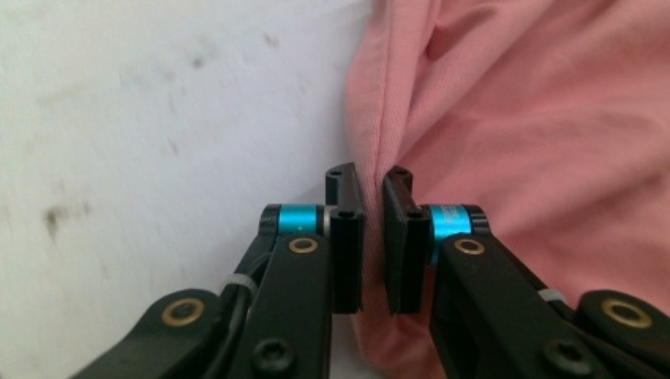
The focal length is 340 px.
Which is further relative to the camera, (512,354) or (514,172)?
(514,172)

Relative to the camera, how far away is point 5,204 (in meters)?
0.106

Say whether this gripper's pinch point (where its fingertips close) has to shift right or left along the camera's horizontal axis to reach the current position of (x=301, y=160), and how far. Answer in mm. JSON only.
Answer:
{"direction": "left", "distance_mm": 22}

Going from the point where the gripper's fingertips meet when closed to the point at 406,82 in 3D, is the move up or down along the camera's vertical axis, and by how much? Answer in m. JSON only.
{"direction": "up", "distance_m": 0.044}

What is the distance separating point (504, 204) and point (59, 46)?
7.01 inches

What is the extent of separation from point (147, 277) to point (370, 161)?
7.4 cm

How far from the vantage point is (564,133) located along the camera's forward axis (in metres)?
0.126

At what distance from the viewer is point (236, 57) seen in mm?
142

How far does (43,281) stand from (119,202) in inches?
1.14

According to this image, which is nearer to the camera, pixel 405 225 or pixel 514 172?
pixel 405 225

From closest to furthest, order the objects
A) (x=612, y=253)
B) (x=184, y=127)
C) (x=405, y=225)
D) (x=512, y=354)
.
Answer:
1. (x=512, y=354)
2. (x=405, y=225)
3. (x=612, y=253)
4. (x=184, y=127)

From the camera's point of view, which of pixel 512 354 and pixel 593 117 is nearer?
pixel 512 354

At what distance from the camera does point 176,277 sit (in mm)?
100

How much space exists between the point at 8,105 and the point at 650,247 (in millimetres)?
218

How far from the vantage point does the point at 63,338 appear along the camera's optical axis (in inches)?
3.58

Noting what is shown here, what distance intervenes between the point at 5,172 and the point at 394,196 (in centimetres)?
12.5

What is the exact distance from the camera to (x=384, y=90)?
112 mm

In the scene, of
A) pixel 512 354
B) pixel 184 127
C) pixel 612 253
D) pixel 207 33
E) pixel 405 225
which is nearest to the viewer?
pixel 512 354

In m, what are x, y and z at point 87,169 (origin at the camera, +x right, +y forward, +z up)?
(-0.083, 0.114, 0.007)

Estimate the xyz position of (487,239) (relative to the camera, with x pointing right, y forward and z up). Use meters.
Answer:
(0.035, 0.079, -0.011)

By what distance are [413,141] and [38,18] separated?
0.163 meters

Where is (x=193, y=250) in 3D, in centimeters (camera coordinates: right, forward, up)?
(-4.3, 10.4, -1.9)

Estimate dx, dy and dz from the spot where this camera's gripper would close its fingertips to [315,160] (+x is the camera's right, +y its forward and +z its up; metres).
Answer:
(-0.017, 0.009, 0.018)

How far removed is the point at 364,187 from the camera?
0.100 metres

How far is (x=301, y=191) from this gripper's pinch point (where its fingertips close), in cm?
2.2

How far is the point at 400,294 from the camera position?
0.083 m

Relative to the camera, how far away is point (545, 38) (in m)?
0.160
